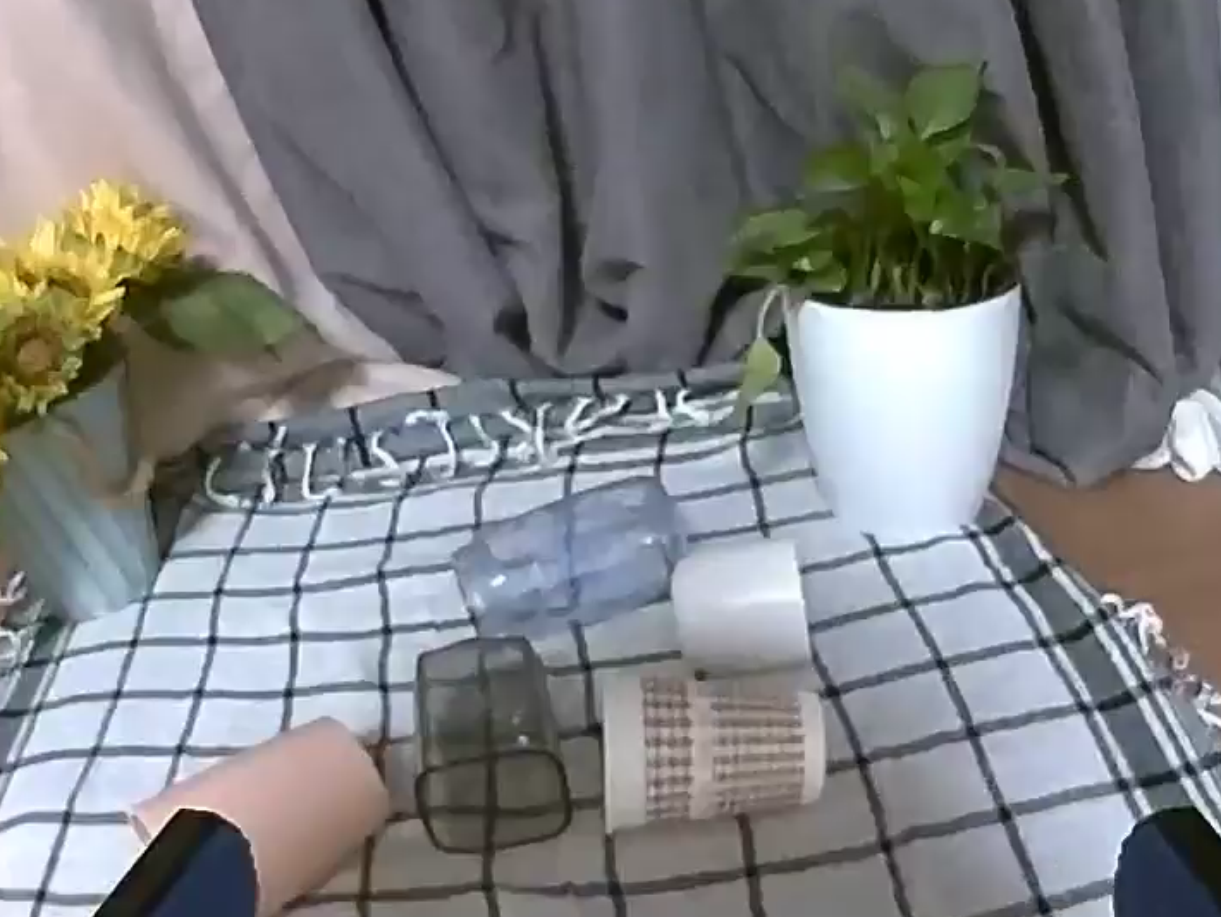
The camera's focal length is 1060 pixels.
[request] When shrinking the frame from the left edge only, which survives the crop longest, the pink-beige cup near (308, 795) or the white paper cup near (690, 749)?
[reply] the white paper cup
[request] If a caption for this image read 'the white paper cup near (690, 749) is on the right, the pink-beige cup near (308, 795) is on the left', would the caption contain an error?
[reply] no
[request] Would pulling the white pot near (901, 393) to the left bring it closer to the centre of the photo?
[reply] yes
